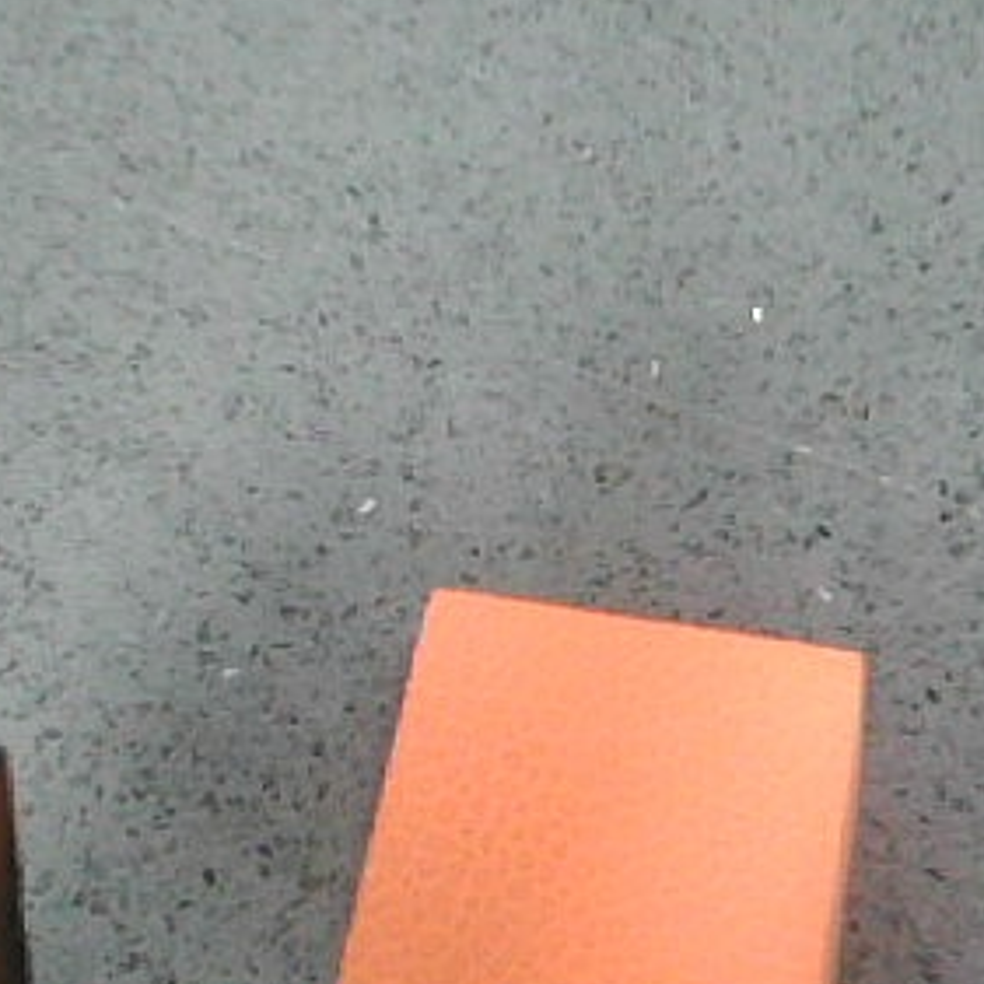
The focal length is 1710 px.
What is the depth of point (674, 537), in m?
0.302
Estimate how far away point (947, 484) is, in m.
0.300
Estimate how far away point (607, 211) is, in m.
0.333
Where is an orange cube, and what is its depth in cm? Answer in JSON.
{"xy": [604, 880], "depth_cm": 21.6}
